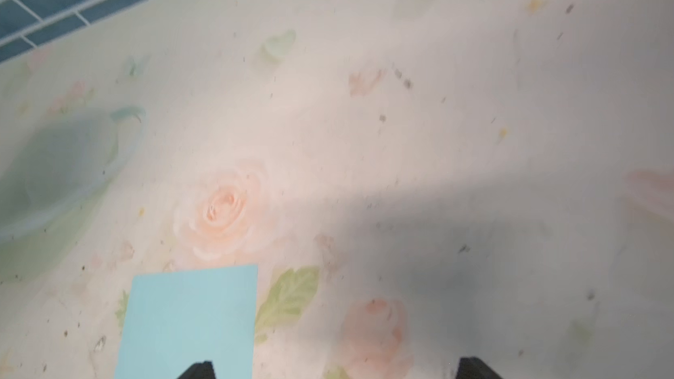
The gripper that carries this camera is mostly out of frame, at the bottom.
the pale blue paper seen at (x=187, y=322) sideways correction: 10.8 cm left
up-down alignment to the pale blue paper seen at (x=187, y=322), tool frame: 7.2 cm down
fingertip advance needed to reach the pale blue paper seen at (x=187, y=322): 8.8 cm
